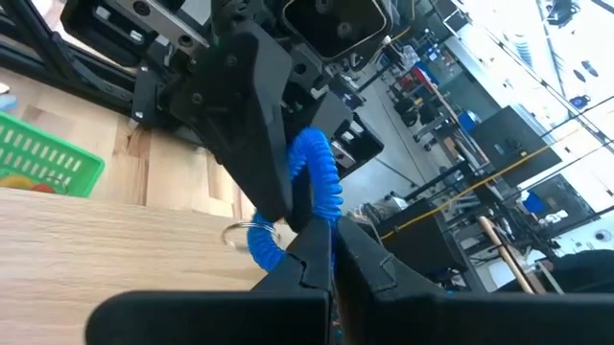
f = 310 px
Q: Of point [281, 159] and point [406, 182], which sits deeper in the scene?
1) point [406, 182]
2) point [281, 159]
A: 1
Q: If I drew a straight line from point [419, 108] to point [286, 152], how long would it be?
1) 6.7 ft
2) 11.4 ft
3) 19.5 ft
4) 33.3 ft
A: 3
Q: How far off is point [513, 176] from whoever took this picture?
1) 8.5 ft
2) 16.8 ft
A: 1
Q: Guess how far point [607, 84] is from the lens.
1) 12.7 ft
2) 21.4 ft
3) 4.4 ft
4) 7.5 ft
A: 1
Q: Quick one: depth of point [189, 91]?
1) 0.2 ft
2) 0.3 ft
3) 0.5 ft
A: 3
Q: Which one's nearer, point [419, 108] or point [286, 152]?
1) point [286, 152]
2) point [419, 108]
A: 1
Q: How far is point [189, 91] from point [406, 182]?
1) 21.8 ft
2) 14.4 ft
A: 2
